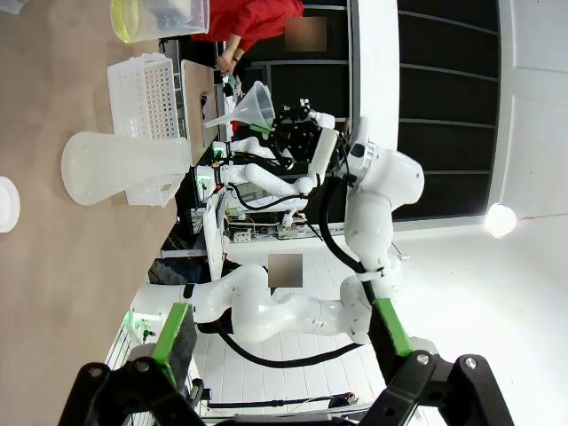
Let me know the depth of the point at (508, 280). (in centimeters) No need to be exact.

345

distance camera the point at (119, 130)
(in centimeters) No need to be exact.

51

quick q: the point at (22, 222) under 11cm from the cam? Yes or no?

no

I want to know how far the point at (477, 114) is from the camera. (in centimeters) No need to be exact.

432

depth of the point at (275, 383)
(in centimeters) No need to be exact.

271

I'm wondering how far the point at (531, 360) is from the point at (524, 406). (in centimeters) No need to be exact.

58

